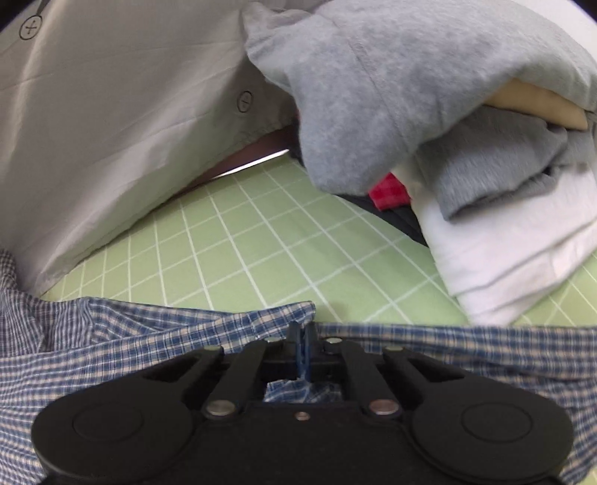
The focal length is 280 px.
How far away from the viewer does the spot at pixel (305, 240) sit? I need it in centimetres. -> 24.3
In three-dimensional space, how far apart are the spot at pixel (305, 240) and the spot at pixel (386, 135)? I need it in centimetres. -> 13.3
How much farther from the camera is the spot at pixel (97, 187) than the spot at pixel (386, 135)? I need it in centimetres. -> 12.3
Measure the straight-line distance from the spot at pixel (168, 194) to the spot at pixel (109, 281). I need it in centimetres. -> 12.7
